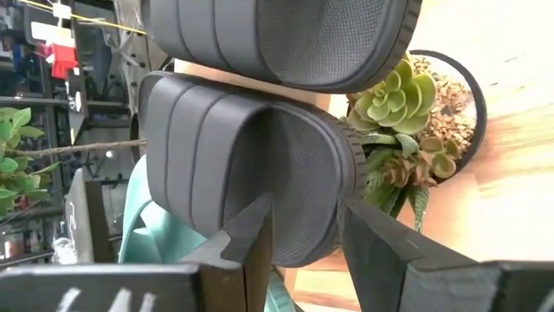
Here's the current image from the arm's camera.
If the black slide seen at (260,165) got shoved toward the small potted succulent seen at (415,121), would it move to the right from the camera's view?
Yes.
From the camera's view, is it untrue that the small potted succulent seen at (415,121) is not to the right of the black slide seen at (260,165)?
Yes.
